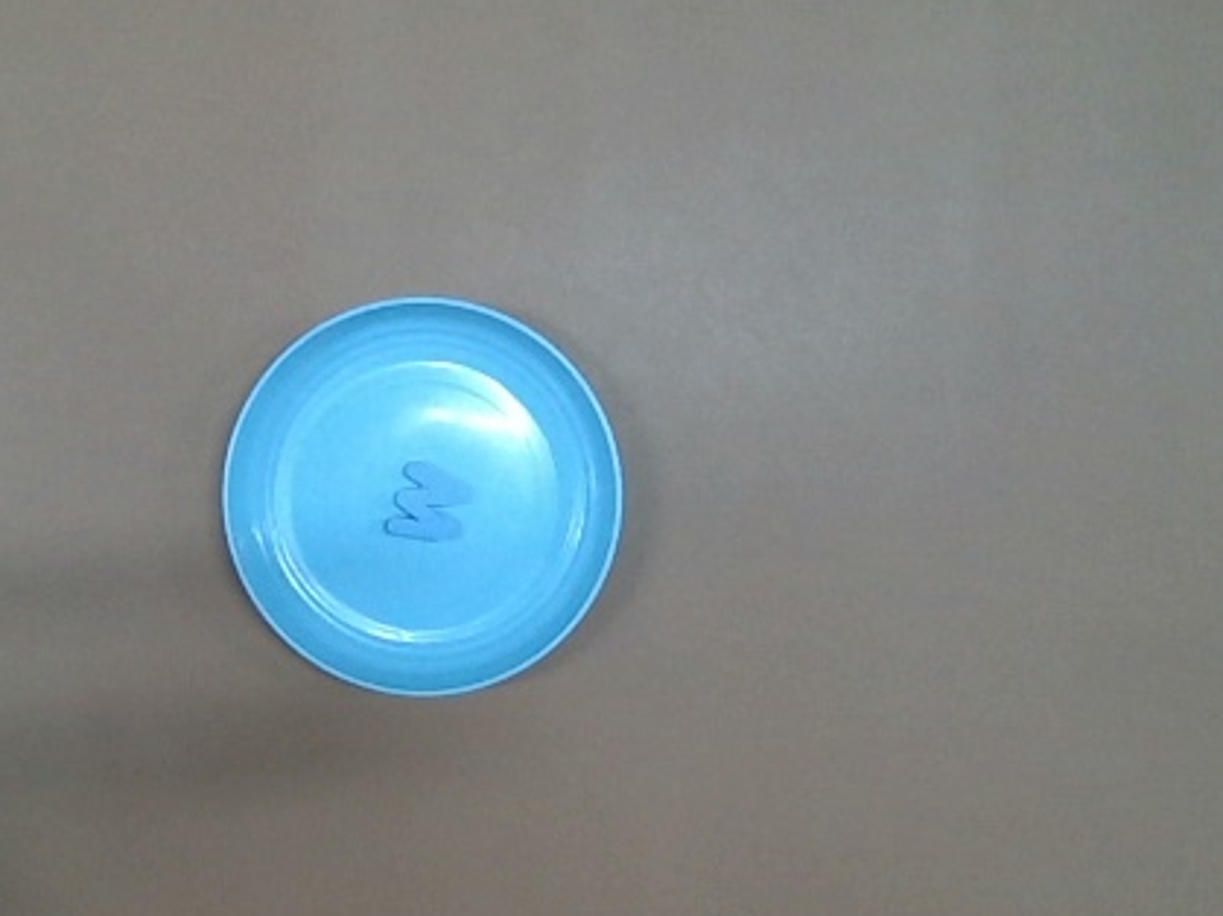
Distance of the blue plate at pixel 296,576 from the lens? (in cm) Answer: The z-distance from the camera to the blue plate at pixel 296,576 is 57.6 cm.
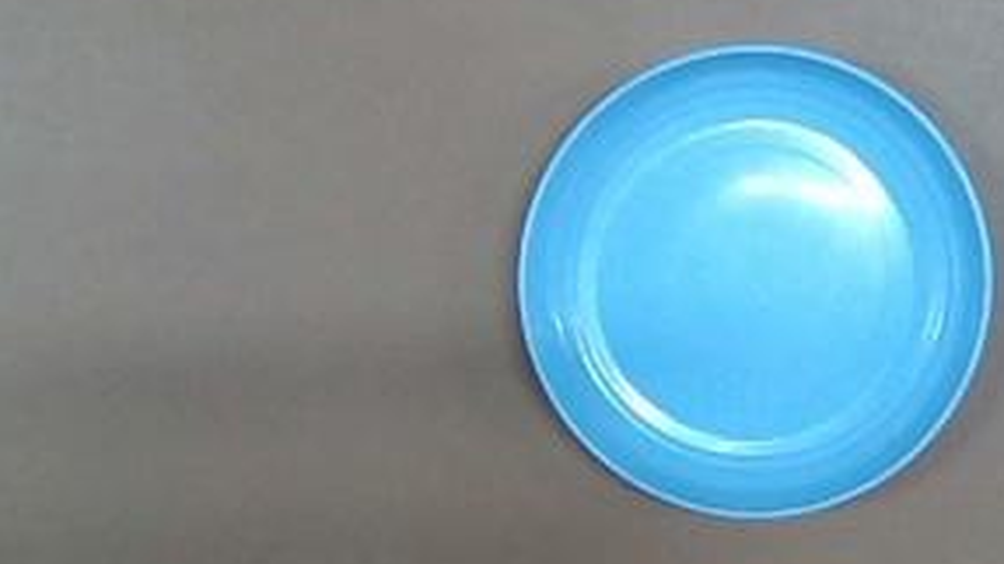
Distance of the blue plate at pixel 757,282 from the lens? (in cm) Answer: The z-distance from the camera to the blue plate at pixel 757,282 is 58.3 cm.
